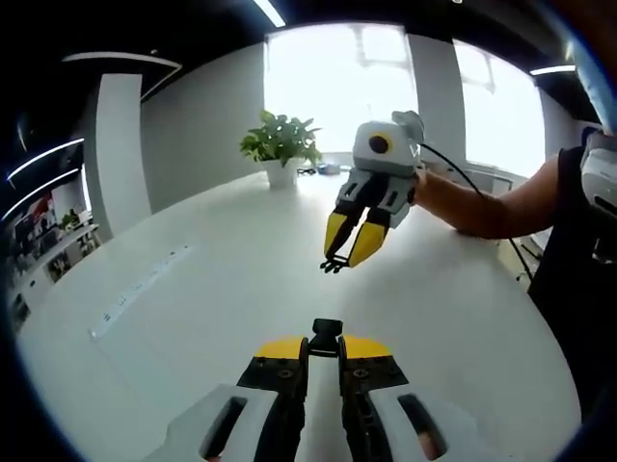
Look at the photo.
<question>I need to know: is point x=280, y=263 over 10 cm from the camera? Write 1 for yes and 0 for no.</question>
<answer>1</answer>
<question>Depth-wise, which is further back, the buckle located at x=327, y=330 or the potted plant located at x=281, y=145?</question>
<answer>The potted plant.</answer>
<question>How much distance separates the camera from the white table located at x=193, y=289, in cm?</question>
<answer>24.3 cm.</answer>
<question>Depth of point x=482, y=242 from the viewer, in cm?</question>
<answer>31.1 cm.</answer>
<question>Is point x=387, y=316 more in the foreground than point x=325, y=290? Write 1 for yes and 0 for no.</question>
<answer>1</answer>
